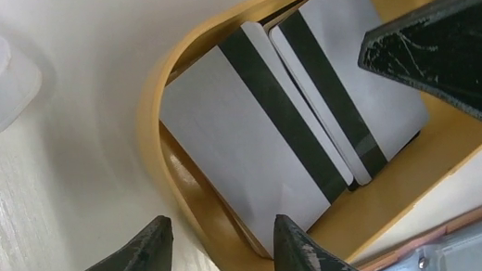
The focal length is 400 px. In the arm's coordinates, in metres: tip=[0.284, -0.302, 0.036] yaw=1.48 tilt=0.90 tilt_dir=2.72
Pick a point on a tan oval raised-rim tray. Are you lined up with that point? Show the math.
Tan oval raised-rim tray: pixel (363, 212)
Spot straight below the gripper: (211, 220)
Error right in the picture ≈ 0.064 m
Error up in the picture ≈ 0.002 m
Picture right, in the arm's axes = (cos(yaw), sin(yaw)) = (cos(1.48), sin(1.48)) = (0.091, 0.996)
Picture up, in the arm's axes = (-sin(yaw), cos(yaw)) = (-0.996, 0.091)
Move = error right * picture right + error up * picture up = 0.064 * (0.091, 0.996) + 0.002 * (-0.996, 0.091) = (0.004, 0.064) m
New position = tip + move = (0.284, -0.302) + (0.004, 0.064) = (0.288, -0.238) m
Distance to move = sqrt(0.004^2 + 0.064^2) = 0.064 m
Lined up (within 0.02 m)? 0.064 >= 0.02, so no
